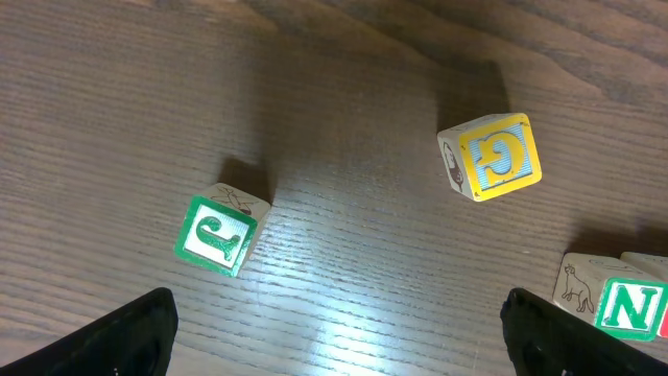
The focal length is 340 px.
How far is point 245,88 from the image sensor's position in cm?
16.4

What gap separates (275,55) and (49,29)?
0.355 ft

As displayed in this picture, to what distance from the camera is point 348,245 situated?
178 mm

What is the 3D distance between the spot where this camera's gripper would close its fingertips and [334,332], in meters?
0.10

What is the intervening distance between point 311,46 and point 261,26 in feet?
0.08

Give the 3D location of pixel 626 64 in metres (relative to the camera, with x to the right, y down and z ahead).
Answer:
(0.139, -0.060, 0.161)

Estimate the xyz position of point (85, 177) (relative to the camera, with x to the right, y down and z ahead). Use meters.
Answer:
(-0.129, -0.006, 0.172)

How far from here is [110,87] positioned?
164 millimetres

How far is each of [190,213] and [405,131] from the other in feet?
0.35

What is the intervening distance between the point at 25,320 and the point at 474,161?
249 millimetres

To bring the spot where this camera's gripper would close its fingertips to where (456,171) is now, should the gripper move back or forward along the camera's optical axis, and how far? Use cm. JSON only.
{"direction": "forward", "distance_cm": 5.8}

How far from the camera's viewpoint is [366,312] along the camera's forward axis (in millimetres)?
185

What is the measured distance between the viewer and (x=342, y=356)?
0.622ft

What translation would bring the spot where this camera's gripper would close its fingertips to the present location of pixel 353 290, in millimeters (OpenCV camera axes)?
(10, 21, 87)

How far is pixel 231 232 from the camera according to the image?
14.5 centimetres

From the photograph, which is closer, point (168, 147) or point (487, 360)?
point (168, 147)

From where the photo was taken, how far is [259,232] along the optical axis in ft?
0.54

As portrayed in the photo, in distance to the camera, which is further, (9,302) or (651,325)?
(9,302)

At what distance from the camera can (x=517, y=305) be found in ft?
0.28

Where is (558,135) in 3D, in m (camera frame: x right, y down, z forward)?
(0.110, -0.027, 0.167)

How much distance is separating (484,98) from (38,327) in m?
0.27

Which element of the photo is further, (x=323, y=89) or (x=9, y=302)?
(x=9, y=302)

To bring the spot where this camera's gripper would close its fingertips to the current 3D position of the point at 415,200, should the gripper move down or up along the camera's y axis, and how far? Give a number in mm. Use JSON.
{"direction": "up", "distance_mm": 28}

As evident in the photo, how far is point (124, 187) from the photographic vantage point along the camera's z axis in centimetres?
17.3

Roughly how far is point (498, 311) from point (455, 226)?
5.6 centimetres
